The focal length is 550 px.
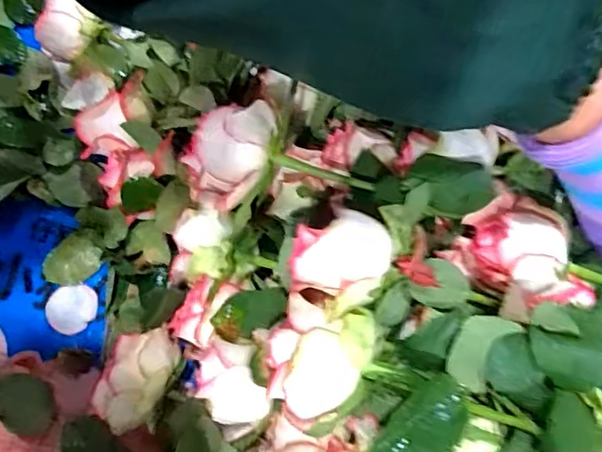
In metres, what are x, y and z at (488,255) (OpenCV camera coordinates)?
(0.100, 0.016, 0.295)

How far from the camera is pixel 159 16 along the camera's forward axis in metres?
0.19

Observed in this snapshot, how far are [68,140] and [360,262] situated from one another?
0.27 meters

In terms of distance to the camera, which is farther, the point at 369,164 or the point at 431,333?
the point at 369,164

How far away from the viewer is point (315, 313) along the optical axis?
0.932ft

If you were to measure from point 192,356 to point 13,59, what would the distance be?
0.28 m

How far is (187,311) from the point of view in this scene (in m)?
0.33

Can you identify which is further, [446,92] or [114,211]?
[114,211]

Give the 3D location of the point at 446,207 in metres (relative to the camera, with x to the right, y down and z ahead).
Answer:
(0.078, -0.010, 0.298)

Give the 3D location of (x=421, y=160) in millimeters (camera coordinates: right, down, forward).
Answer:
(66, -36, 305)

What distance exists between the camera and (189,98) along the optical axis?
37.7 centimetres

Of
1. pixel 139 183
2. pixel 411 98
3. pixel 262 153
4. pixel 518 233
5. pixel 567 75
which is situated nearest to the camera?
pixel 567 75

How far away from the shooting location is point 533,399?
0.28 meters

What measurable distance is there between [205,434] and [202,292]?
0.268ft

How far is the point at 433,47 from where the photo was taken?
0.609ft

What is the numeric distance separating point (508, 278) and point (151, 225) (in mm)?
242

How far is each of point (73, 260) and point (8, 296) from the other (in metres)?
0.06

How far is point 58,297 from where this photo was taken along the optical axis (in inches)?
15.80

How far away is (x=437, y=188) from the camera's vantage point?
0.30 meters

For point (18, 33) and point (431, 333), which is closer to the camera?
point (431, 333)

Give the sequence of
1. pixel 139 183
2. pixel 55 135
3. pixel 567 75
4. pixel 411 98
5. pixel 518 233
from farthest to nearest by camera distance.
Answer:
pixel 55 135 → pixel 139 183 → pixel 518 233 → pixel 411 98 → pixel 567 75

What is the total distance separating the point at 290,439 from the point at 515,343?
0.13 metres

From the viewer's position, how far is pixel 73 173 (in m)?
0.42
